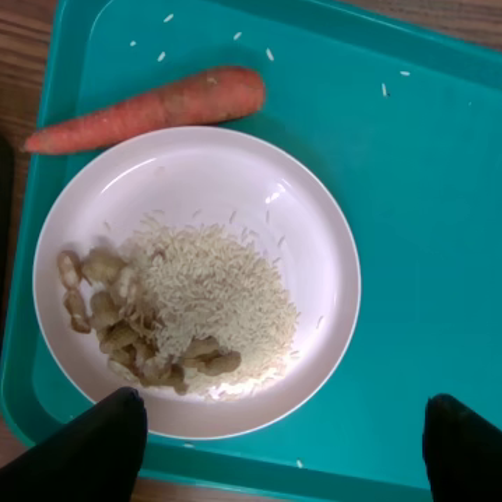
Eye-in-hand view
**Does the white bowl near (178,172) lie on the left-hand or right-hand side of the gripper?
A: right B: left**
B: left

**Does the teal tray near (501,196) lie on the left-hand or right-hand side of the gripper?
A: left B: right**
B: right

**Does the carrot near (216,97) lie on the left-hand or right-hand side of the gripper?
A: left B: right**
A: left

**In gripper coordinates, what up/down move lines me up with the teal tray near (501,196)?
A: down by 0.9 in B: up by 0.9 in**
A: down by 0.9 in

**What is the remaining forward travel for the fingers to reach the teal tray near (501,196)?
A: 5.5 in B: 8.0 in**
B: 8.0 in

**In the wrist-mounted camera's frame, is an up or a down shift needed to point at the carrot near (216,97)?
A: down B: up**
B: up

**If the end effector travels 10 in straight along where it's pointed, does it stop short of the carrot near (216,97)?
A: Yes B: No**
B: No

